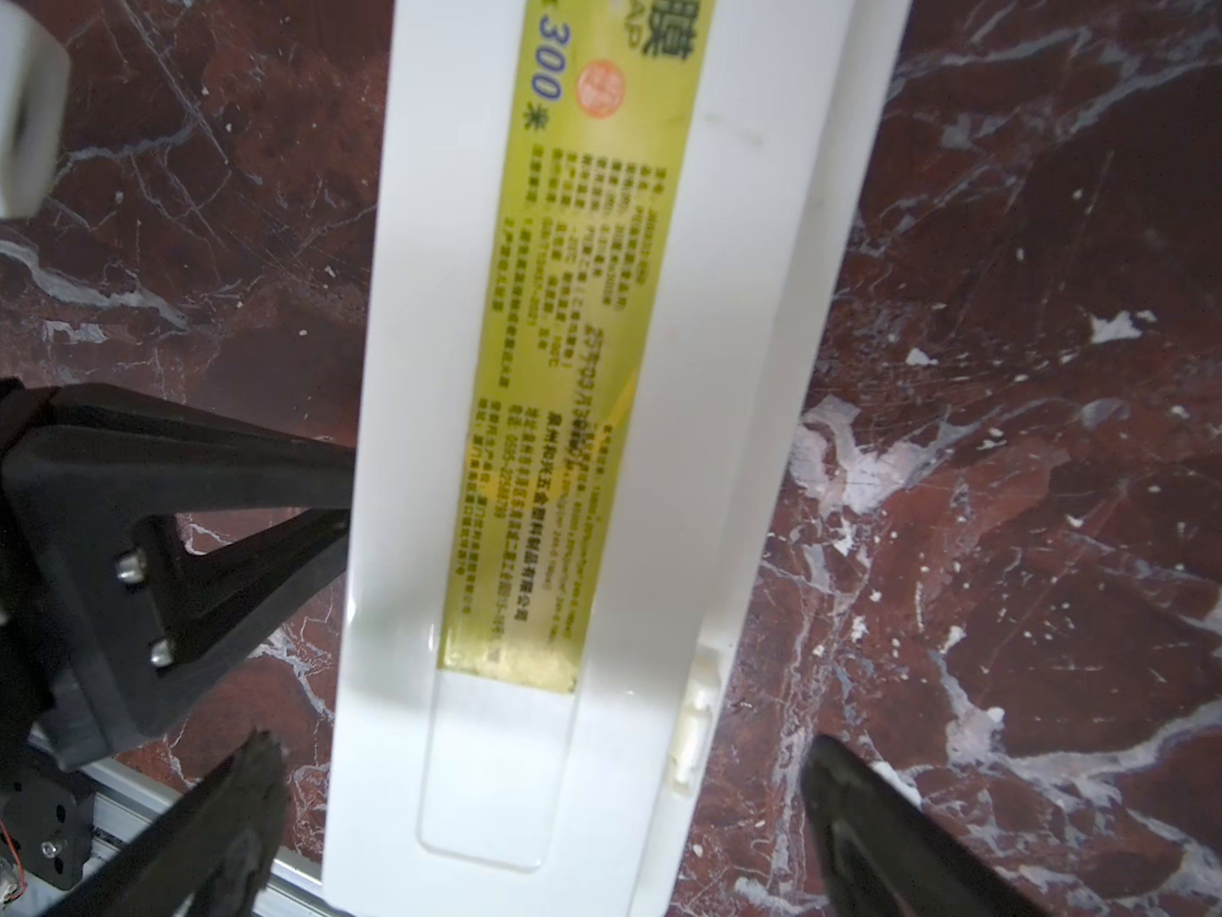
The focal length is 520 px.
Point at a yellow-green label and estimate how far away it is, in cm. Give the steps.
Pixel: (609, 55)
Edge pixels: (485, 316), (644, 347)
Apparent size = sqrt((644 - 485)^2 + (347 - 316)^2) = 162 px
Physical size ≈ 2.8 cm
Distance from the camera = focal length * physical size / apparent size = 520 * 2.8 / 162 = 9.0 cm
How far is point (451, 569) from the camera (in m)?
0.10
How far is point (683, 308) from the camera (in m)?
0.09
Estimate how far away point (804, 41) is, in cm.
8.1
